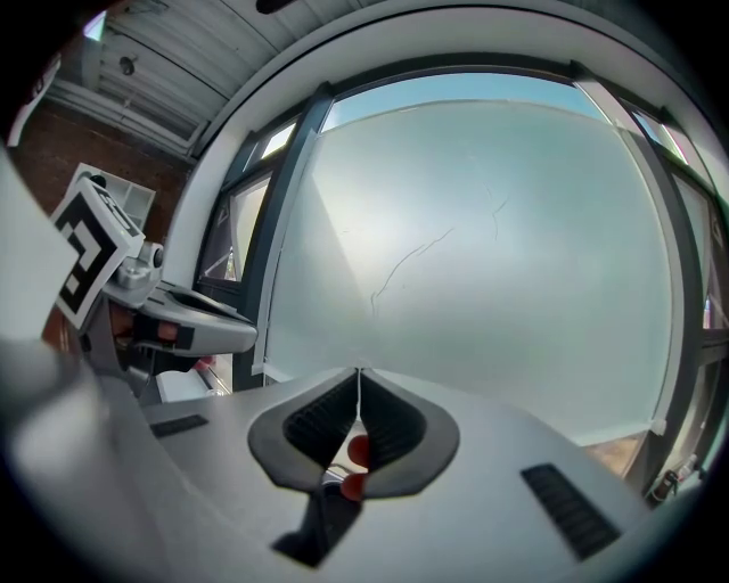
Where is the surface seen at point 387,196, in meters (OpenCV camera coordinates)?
(0.082, -0.300, 0.524)

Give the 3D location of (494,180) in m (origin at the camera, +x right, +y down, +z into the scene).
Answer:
(0.387, -0.314, 0.383)

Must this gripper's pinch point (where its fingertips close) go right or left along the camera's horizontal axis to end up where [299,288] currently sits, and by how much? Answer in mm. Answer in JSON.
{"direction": "left", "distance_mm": 234}

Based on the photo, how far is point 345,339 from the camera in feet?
1.678

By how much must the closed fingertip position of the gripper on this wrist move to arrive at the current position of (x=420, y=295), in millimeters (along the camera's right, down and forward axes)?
(159, -32, 331)

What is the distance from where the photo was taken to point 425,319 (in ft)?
1.389

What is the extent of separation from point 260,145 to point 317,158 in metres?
1.194

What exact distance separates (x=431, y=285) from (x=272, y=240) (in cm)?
64.1

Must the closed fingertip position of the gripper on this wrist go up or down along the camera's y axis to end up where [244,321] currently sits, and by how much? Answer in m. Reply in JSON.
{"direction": "up", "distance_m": 0.021}

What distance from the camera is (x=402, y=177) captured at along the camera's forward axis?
51.1 centimetres

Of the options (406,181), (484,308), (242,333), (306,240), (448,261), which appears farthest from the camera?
(306,240)

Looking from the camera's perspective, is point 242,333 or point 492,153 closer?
point 242,333

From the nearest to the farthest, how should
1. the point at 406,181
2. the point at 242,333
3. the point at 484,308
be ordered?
the point at 242,333
the point at 484,308
the point at 406,181

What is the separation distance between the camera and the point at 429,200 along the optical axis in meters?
0.462

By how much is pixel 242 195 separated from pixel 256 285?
40.98 inches

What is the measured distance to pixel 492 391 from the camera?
325 mm

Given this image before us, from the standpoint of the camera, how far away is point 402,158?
52.2cm

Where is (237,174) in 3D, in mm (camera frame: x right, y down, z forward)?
(-1107, -997, 1157)

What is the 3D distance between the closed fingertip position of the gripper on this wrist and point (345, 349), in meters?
0.425

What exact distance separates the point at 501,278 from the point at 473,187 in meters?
0.276

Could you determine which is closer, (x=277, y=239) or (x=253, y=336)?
(x=253, y=336)

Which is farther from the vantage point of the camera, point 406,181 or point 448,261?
point 406,181

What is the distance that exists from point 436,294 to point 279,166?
2.820 feet

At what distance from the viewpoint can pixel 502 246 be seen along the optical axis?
362 millimetres

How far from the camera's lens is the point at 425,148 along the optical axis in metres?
0.490

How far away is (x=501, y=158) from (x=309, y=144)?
0.891 meters

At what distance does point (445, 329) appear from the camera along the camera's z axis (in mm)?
398
